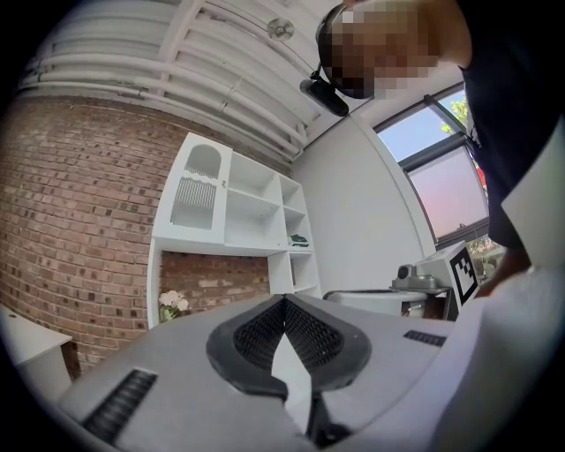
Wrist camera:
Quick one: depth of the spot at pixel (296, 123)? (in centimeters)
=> approximately 162.8 cm
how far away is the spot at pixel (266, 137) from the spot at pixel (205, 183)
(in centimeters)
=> approximately 118.5 cm
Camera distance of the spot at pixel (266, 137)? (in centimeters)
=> approximately 142.9 cm
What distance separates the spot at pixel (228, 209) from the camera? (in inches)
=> approximately 36.6 in
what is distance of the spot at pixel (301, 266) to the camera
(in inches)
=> approximately 44.0 in
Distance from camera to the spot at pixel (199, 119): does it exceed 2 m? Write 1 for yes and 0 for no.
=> 0
